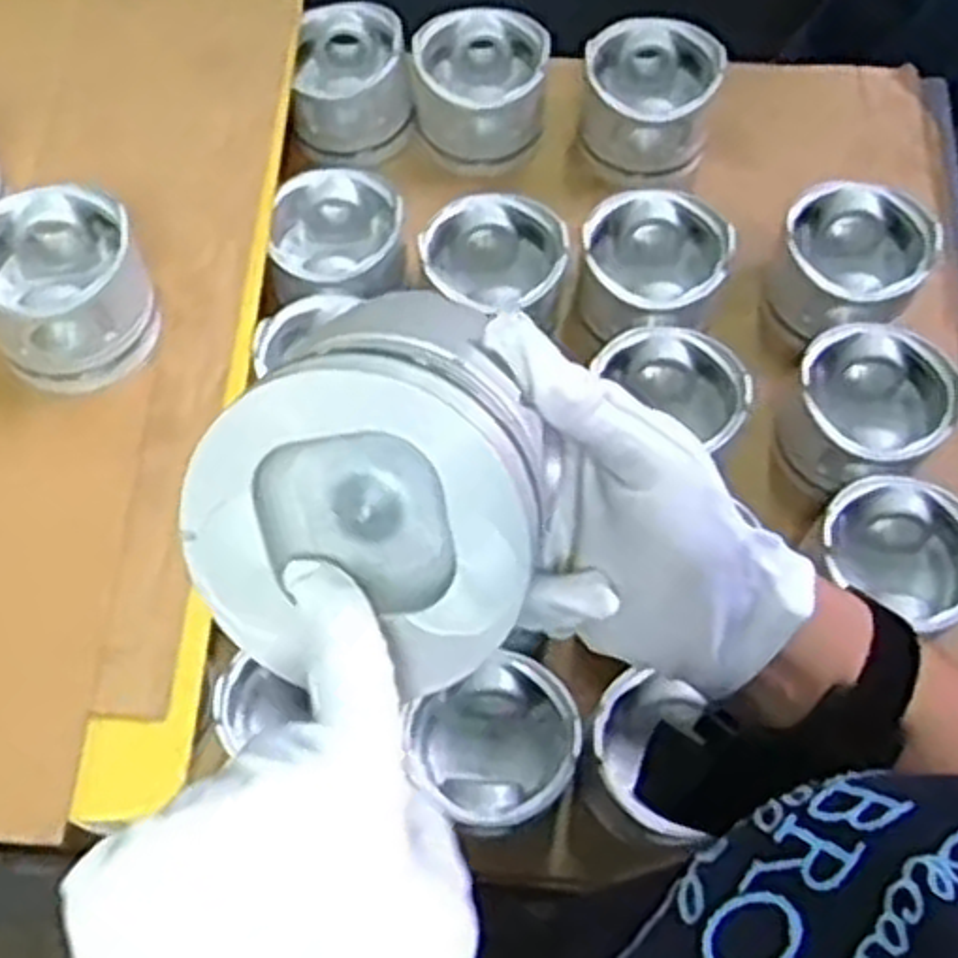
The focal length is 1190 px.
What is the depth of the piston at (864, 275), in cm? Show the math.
Opposite edges: (774, 262), (937, 262)
Physical size ≈ 11.8 cm
Size in the image = 937 - 774 = 163 px
Distance = focal length · physical size / size in the image = 1190 · 11.8 / 163 = 86.1 cm
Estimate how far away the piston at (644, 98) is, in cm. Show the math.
Opposite edges: (653, 17), (653, 179)
Physical size ≈ 12.8 cm
Size in the image = 179 - 17 = 162 px
Distance = focal length · physical size / size in the image = 1190 · 12.8 / 162 = 94.0 cm
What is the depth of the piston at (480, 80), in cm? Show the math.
Opposite edges: (480, 7), (480, 173)
Physical size ≈ 13.4 cm
Size in the image = 173 - 7 = 166 px
Distance = focal length · physical size / size in the image = 1190 · 13.4 / 166 = 96.1 cm
